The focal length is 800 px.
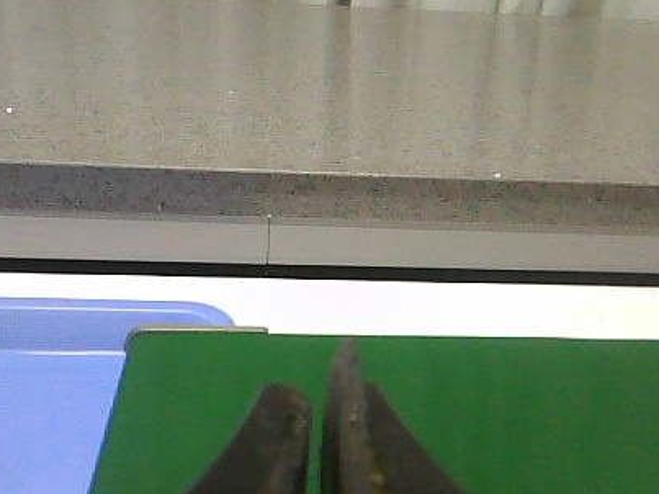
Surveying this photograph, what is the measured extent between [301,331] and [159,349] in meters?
0.17

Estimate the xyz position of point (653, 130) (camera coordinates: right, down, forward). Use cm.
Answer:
(29.9, -10.8, 74.7)

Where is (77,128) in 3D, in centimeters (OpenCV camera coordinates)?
(-20.8, -9.8, 66.2)

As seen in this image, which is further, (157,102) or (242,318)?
(157,102)

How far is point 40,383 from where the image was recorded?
0.51 meters

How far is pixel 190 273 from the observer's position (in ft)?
2.13

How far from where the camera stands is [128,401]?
40.4 centimetres

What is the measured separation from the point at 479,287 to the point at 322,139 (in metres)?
0.18

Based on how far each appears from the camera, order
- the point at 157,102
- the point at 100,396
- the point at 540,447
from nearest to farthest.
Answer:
the point at 540,447 < the point at 100,396 < the point at 157,102

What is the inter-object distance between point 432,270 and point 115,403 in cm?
32.7

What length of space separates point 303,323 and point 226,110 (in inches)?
9.25

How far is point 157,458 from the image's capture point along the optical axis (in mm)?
370

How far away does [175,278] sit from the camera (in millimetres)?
642

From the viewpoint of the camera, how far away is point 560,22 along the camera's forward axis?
1.15 m

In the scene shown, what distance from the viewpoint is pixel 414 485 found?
8.5cm

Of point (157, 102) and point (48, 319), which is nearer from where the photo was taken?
point (48, 319)

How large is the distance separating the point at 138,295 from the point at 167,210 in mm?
69

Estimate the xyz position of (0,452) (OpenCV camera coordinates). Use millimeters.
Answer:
(-186, 116, 456)

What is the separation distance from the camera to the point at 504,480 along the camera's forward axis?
1.209 feet

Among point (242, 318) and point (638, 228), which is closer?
point (242, 318)

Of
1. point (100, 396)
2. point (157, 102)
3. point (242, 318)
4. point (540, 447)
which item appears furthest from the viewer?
point (157, 102)

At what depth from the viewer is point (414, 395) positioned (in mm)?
420

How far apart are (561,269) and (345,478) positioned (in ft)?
1.98
